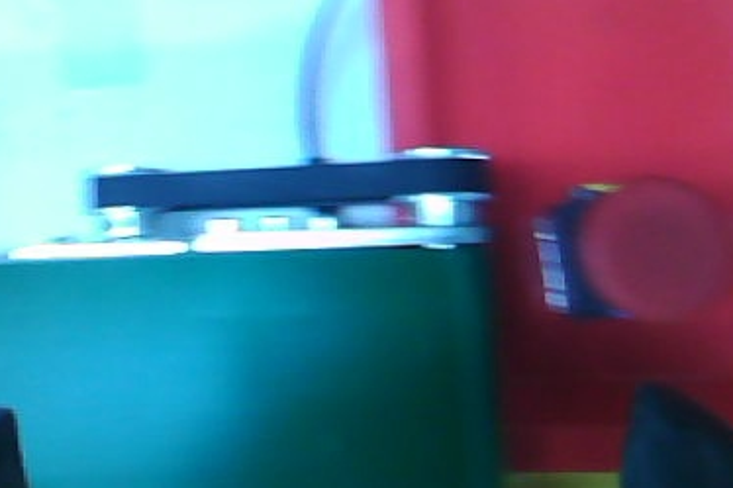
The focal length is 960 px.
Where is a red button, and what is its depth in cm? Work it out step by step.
Location: (655, 240)
Opposite edges: (581, 248), (732, 248)
Apparent span = 732 - 581 = 151 px
True span ≈ 3.8 cm
Depth = focal length * true span / apparent span = 960 * 3.8 / 151 = 24.2 cm
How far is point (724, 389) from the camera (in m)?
0.316
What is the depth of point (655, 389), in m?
0.113
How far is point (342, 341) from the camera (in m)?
0.256
